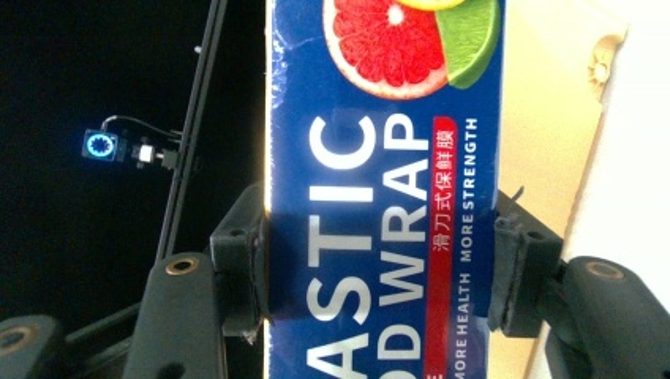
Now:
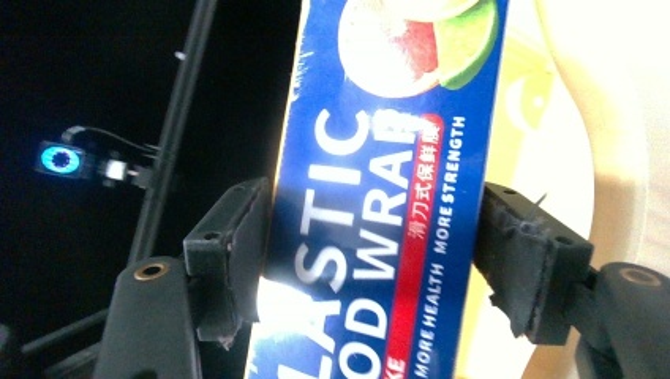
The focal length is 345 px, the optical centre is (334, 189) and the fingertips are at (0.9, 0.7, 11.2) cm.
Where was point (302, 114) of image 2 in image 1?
[290, 125]
